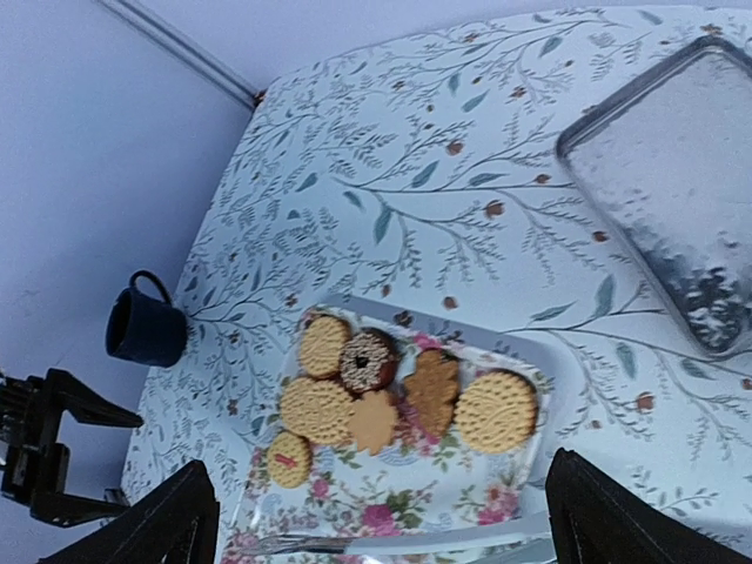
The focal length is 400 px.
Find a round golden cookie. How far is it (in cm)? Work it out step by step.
Location: (327, 334)
Edges: (312, 376), (333, 317)
Apparent size = √((333 − 312)² + (376 − 317)²) = 63 px
Physical size ≈ 4.9 cm
Depth = focal length × physical size / apparent size = 400 × 4.9 / 63 = 31.1 cm
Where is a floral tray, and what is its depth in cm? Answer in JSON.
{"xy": [429, 484], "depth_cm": 23.1}
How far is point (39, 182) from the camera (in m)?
0.405
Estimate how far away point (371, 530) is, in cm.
24.0
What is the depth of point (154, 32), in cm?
47.3
